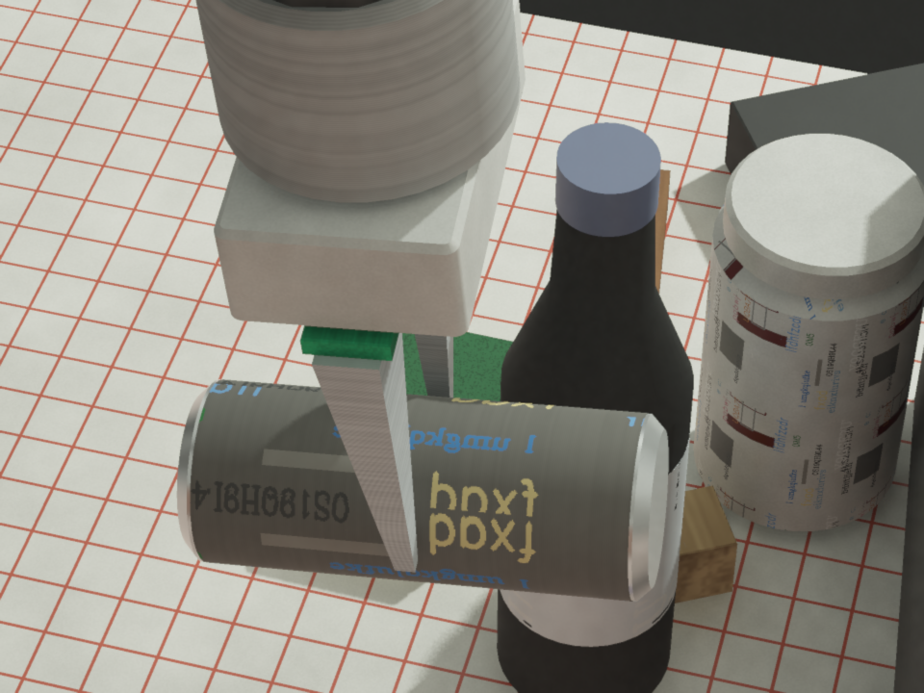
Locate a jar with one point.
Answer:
[810,331]

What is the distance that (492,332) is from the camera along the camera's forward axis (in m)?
1.080

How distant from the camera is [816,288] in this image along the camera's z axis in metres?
0.919

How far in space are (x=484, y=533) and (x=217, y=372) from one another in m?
0.306

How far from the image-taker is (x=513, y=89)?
678 mm

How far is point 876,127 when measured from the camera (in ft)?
3.635

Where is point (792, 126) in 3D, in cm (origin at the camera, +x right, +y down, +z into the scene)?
(13.0, -8.6, 110.8)

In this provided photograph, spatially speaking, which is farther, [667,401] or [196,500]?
[667,401]

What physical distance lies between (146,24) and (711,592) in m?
0.380

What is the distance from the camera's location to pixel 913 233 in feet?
3.035

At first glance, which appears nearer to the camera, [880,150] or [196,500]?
[196,500]

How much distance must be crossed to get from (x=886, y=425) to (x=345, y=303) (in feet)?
1.146

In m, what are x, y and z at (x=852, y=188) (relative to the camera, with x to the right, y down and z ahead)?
(0.130, -0.053, 0.940)

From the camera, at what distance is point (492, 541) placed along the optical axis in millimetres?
779

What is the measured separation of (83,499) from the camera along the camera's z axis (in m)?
1.023

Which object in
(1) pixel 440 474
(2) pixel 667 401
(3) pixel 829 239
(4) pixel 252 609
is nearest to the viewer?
(1) pixel 440 474

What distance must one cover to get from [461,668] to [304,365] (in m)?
0.154

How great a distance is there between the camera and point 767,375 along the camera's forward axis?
95.2 cm
